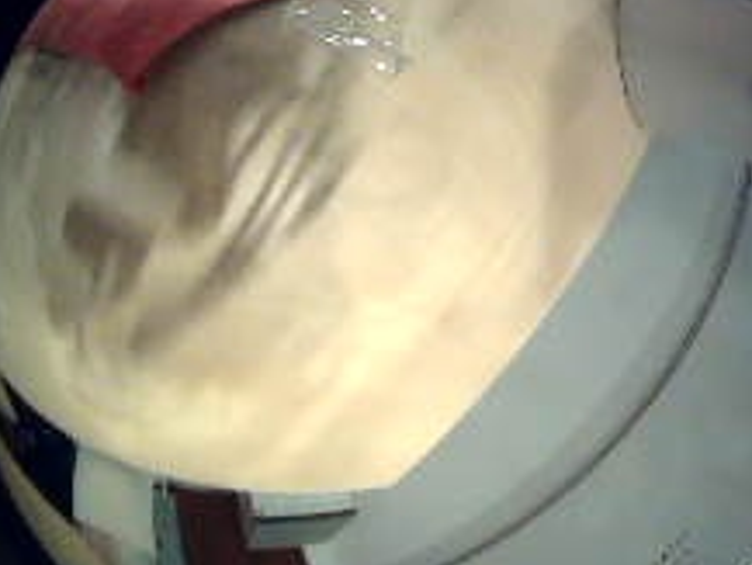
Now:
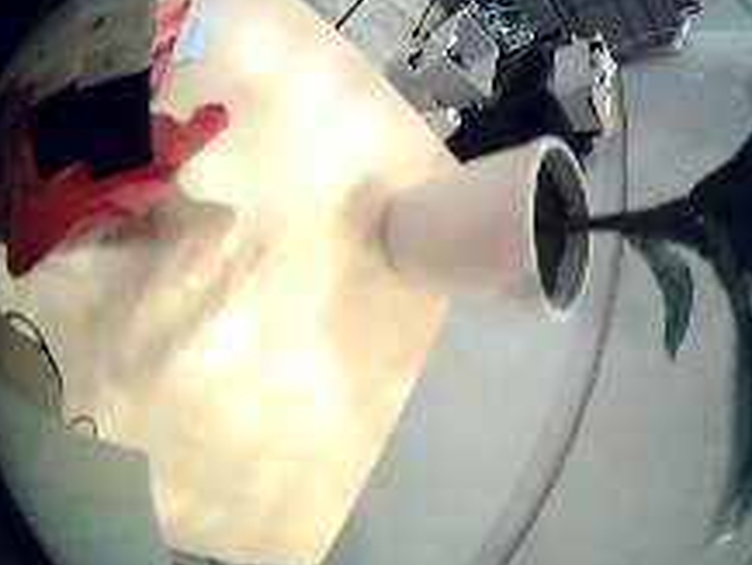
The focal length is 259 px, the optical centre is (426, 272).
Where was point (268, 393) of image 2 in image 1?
[447, 174]
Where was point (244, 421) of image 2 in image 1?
[380, 228]
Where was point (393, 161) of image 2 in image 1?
out of view
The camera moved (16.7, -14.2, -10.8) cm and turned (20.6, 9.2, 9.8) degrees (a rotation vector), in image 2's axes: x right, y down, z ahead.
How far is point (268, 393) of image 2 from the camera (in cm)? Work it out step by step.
In image 1: (447, 174)
Lens distortion: too large to triangulate
Depth ≈ 25.6 cm
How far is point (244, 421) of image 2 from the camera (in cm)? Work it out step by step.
In image 1: (380, 228)
Lens distortion: too large to triangulate
Depth ≈ 23.5 cm
